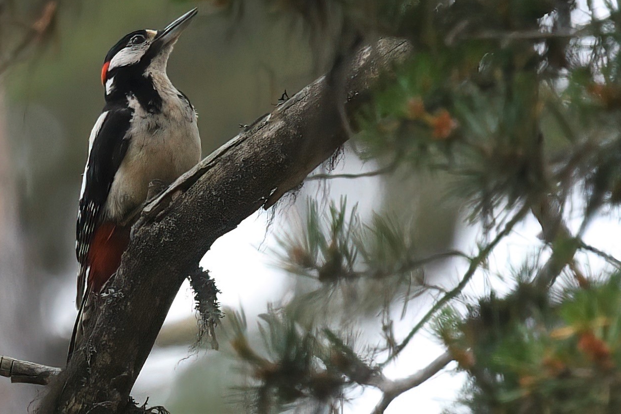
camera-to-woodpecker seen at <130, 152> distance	68.2 centimeters
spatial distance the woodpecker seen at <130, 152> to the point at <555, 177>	30.8 centimeters
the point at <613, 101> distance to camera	41.5 centimeters
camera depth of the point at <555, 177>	42.0 centimeters
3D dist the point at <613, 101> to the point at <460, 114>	5.4 centimeters
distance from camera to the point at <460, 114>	41.9 centimeters
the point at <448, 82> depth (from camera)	42.7 centimeters
